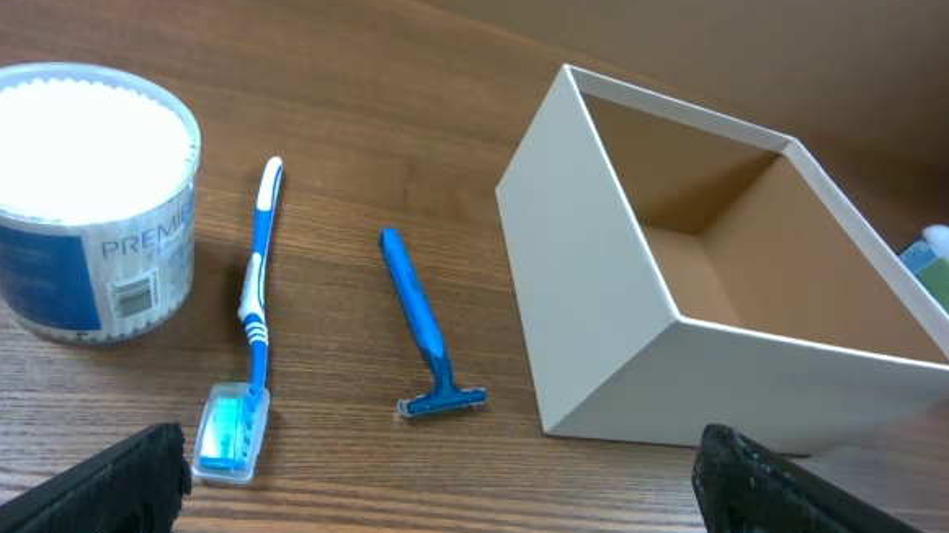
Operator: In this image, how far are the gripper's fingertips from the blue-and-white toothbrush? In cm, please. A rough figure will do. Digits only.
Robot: 18
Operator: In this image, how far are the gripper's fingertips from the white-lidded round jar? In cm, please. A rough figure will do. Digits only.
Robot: 15
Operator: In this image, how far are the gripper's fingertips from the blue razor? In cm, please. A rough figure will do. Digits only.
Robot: 17
